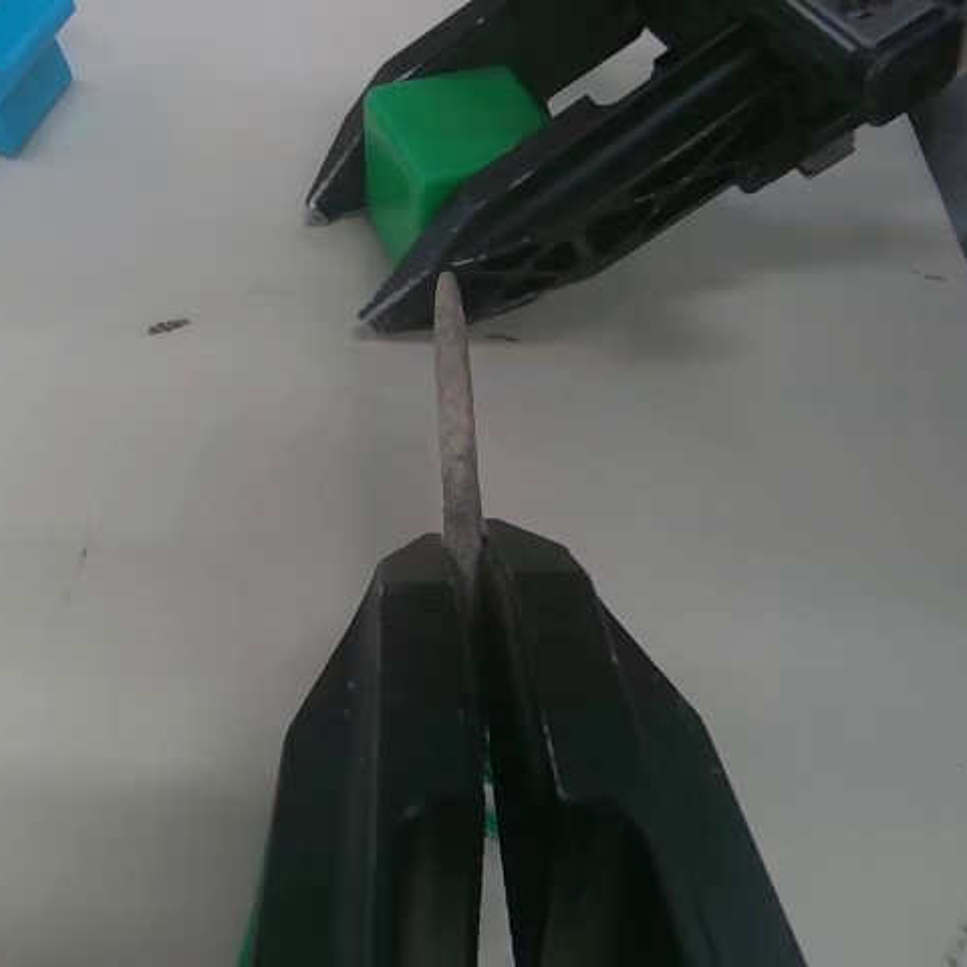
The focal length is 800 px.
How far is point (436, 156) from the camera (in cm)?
13.4
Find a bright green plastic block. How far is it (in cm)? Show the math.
Position in the image: (436, 129)
Opposite edges: (366, 192), (500, 66)
Span in the image = √((500 - 366)² + (192 - 66)²) = 184 px
Physical span ≈ 3.4 cm
Distance = focal length × physical span / span in the image = 800 × 3.4 / 184 = 14.8 cm
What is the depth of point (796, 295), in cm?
16.4
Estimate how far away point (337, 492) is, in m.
0.130
